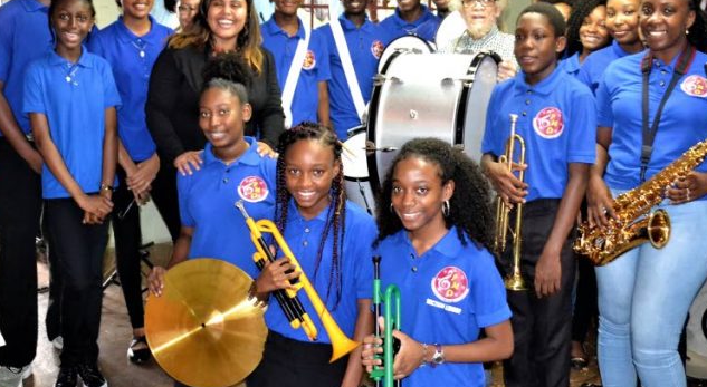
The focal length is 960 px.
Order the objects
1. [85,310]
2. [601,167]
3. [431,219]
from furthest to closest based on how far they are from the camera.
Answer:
[85,310] → [601,167] → [431,219]

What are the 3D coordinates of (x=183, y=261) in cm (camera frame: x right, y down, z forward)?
(-69, 28, 392)

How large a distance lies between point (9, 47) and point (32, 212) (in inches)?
31.4

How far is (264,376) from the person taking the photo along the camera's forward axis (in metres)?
4.03

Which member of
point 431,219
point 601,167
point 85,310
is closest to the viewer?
point 431,219

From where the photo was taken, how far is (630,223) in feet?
11.9

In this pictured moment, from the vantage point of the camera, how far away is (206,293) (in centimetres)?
378

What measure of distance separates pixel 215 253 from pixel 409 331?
1.04 m

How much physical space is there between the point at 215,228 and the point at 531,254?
50.8 inches

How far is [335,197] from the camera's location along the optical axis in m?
3.63

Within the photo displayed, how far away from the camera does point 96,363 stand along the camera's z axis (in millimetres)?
4765

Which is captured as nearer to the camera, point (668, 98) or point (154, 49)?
point (668, 98)

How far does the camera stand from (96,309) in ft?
15.1

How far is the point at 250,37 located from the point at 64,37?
86 centimetres

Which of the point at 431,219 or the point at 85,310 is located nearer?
the point at 431,219

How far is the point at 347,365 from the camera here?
139 inches

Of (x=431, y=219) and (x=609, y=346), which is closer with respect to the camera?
(x=431, y=219)

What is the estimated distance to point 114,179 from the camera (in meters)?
4.58

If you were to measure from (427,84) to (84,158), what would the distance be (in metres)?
1.68

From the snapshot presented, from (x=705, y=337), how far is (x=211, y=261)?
8.33 ft

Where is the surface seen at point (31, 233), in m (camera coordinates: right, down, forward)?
(-1.57, 0.20, 4.66)

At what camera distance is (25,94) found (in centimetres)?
433

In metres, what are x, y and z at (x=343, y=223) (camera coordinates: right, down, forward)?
(-0.04, 0.11, 3.59)
